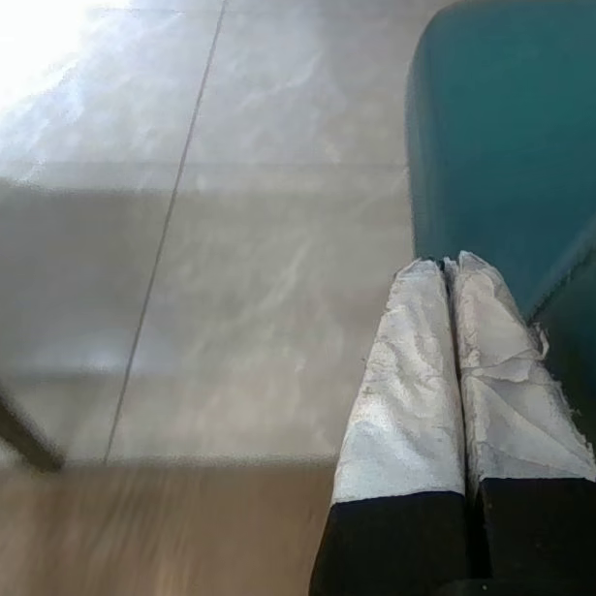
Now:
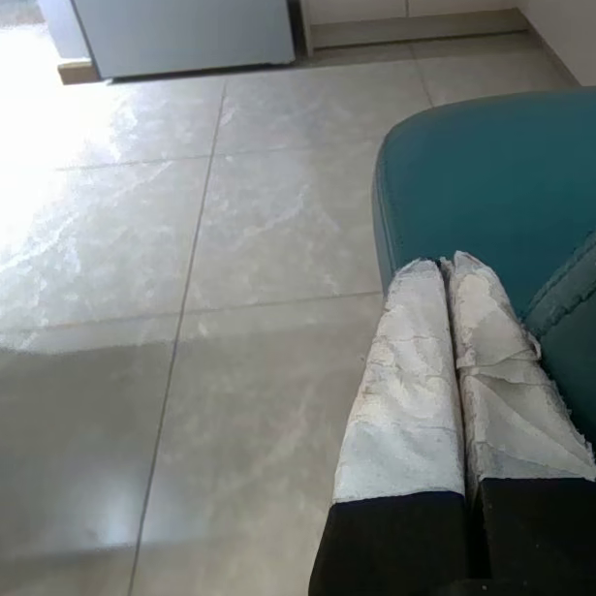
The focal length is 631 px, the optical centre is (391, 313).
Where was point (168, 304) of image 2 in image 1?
[168, 155]
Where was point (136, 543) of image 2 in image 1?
[126, 369]
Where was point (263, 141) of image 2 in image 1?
[276, 5]
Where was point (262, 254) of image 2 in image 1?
[266, 118]
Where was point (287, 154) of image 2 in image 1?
[300, 22]
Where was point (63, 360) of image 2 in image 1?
[62, 196]
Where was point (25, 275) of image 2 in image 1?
[26, 112]
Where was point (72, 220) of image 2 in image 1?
[75, 62]
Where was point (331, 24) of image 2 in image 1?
out of view
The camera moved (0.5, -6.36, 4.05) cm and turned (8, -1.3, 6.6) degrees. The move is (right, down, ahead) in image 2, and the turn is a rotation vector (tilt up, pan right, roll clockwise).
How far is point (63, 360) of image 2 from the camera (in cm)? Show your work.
Same point in image 1: (62, 196)
Lens distortion: small
With the camera's turn undone = (62, 196) rotated by (-8, 1.3, -6.6) degrees = (78, 323)
Parallax in y = 323 - 360 = -37 px
Pixels from centre = 323 - 313 = 10 px
Depth = (focal length * move down - pixels from centre * move ahead) / parallax = (631 * (-6.36) - 10 * 4.05) / (-37) = (-4013.16 - 40.5) / (-37) = -4053.66 / (-37) = 109.6 cm
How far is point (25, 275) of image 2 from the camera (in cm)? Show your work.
Same point in image 1: (26, 112)
Lens distortion: too large to triangulate
Depth ≈ 124.6 cm
